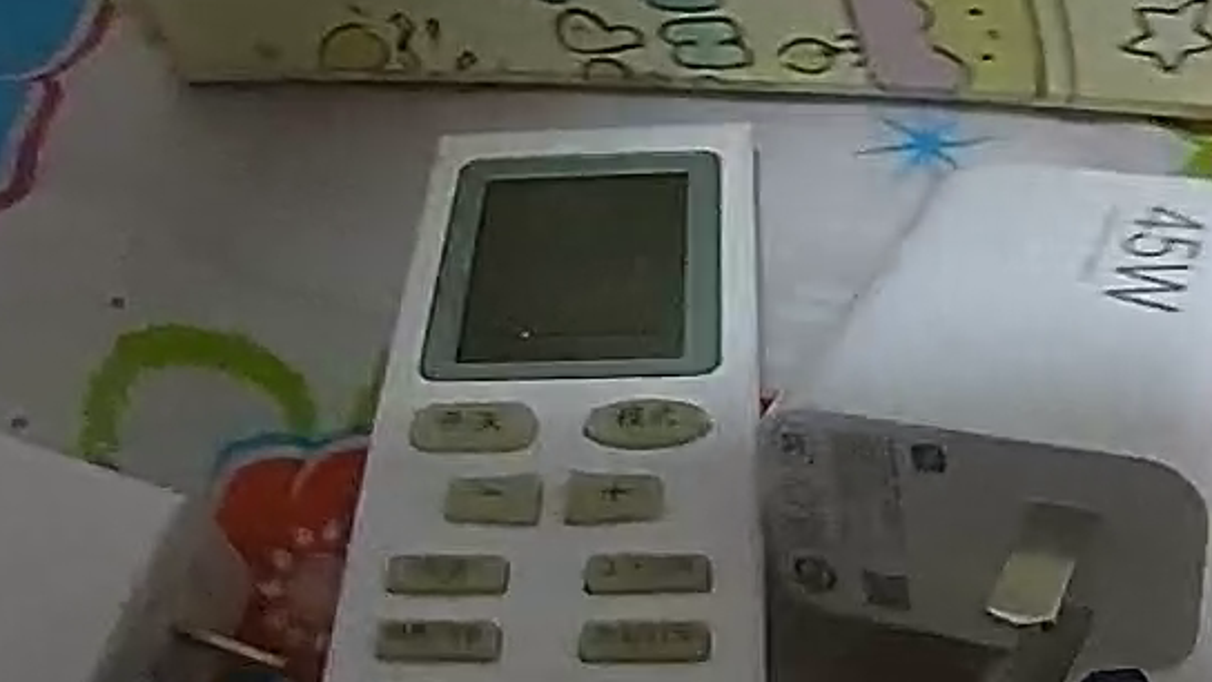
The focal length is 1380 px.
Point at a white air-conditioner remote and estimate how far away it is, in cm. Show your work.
Position in the image: (555, 578)
Edge pixels: (343, 588), (764, 592)
Size in pixels = √((764 − 343)² + (592 − 588)²) = 421 px
Real size ≈ 4.2 cm
Depth = focal length × real size / size in pixels = 1380 × 4.2 / 421 = 13.8 cm
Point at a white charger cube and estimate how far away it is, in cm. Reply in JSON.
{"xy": [10, 600], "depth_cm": 14.1}
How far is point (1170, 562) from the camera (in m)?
0.121
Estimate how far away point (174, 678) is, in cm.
14.9
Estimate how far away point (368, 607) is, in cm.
13.4
